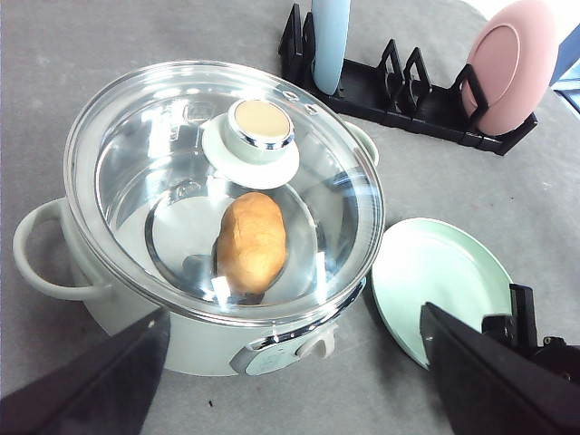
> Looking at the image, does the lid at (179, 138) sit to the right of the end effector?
no
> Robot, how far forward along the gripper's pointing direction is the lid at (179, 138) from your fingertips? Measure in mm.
284
